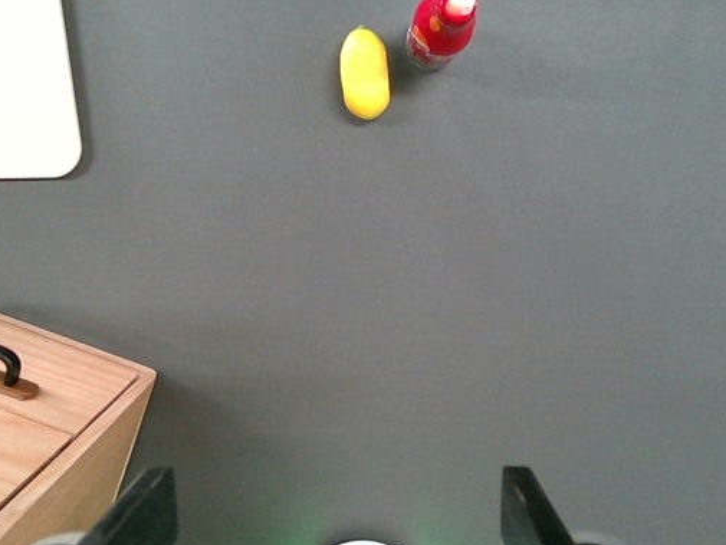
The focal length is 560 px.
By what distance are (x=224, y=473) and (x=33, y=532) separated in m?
0.265

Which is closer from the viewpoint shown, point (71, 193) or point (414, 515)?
point (71, 193)

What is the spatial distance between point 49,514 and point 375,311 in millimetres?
359

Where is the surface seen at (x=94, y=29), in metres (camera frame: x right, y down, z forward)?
(-0.264, -0.238, 0.547)

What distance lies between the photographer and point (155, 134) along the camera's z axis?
572 millimetres

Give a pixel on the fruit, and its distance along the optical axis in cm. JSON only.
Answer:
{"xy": [363, 72], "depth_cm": 51.8}

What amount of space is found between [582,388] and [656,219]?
211 millimetres

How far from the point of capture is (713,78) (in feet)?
1.859

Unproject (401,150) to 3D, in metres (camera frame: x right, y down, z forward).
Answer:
(0.040, -0.127, 0.579)

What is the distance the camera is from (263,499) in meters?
0.684

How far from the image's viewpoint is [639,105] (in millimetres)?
572

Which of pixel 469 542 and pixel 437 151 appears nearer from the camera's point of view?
pixel 437 151

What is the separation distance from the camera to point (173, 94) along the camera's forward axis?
0.562 meters

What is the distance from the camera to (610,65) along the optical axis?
1.844 feet

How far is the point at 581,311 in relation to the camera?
62.7 centimetres

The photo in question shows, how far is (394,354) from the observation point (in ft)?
2.089

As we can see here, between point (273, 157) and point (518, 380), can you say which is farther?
point (518, 380)

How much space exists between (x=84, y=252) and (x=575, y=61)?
1.816 feet
